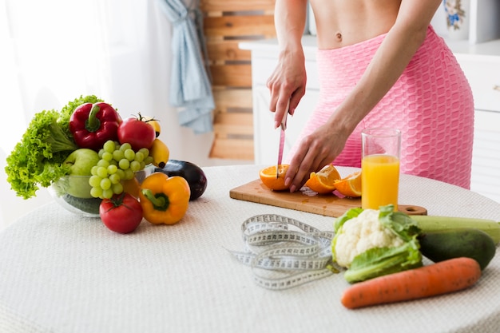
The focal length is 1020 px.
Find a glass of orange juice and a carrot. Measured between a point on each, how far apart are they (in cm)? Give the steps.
Glass of orange juice: at (380, 168), depth ≈ 185.5 cm
Carrot: at (414, 283), depth ≈ 160.8 cm
Gap in the image plane ≈ 18.2 cm
Depth gap = 185.5 - 160.8 = 24.7 cm
Total distance = √(gap in the image plane² + depth gap²) = √(18.2² + 24.7²) = 30.7 cm
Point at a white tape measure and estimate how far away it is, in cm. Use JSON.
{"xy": [285, 251], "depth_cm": 176.1}
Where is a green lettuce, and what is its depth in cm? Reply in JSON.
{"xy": [43, 150], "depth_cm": 191.7}
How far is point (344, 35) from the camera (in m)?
2.451
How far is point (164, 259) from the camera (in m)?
1.811
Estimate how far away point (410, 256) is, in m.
1.626
